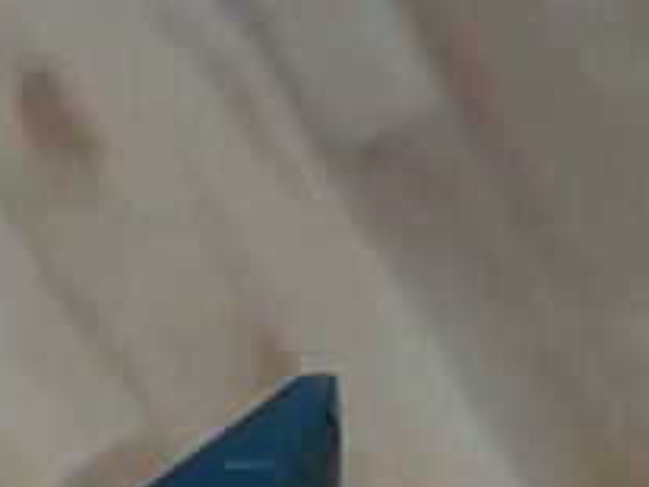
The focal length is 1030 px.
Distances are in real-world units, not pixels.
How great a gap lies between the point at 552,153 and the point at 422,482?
0.118 metres

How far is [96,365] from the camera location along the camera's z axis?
1.136 ft

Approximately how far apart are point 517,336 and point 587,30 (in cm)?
10.1

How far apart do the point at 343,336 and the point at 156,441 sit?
7.2 centimetres

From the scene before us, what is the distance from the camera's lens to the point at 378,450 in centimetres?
34.3

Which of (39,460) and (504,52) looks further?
(39,460)

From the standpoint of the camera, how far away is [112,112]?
0.331 metres

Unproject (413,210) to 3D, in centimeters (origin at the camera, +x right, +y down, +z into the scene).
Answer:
(2.9, -1.1, 32.8)

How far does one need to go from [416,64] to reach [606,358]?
11.4cm

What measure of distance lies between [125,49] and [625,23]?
15.6cm

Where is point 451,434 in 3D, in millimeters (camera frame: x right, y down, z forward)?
(43, 64, 340)

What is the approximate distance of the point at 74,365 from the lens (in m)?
0.347

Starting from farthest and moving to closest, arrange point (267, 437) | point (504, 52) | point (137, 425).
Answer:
1. point (137, 425)
2. point (504, 52)
3. point (267, 437)

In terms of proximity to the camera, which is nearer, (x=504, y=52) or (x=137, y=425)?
(x=504, y=52)

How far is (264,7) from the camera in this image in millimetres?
321

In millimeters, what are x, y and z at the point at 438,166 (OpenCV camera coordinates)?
(37, -25, 325)

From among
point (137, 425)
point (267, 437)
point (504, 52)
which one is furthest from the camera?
point (137, 425)

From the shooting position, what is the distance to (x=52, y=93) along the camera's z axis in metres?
0.332

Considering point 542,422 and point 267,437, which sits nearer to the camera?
point 267,437

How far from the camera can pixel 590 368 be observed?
0.332 metres

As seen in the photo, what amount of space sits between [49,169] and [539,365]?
6.68 inches

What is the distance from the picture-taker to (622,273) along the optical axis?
12.81 inches

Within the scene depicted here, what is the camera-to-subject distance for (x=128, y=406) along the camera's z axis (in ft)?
1.141
